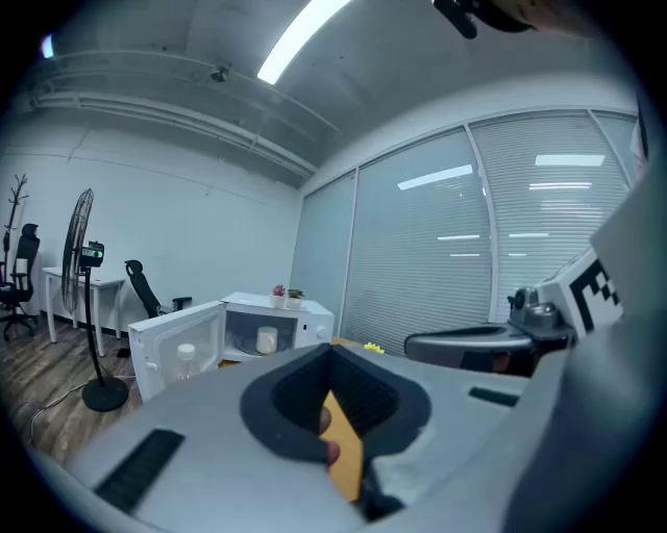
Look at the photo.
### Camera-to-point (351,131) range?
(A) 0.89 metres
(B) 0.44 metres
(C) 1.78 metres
C

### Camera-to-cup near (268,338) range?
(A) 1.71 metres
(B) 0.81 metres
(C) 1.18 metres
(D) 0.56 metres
D

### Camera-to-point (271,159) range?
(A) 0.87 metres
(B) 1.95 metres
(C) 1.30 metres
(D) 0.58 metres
B

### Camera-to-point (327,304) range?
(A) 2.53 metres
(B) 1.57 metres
B

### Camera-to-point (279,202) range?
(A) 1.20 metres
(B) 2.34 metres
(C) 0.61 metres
B

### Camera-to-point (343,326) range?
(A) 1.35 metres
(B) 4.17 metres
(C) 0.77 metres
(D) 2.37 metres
A

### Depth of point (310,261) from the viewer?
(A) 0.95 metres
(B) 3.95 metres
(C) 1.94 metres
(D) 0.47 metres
C

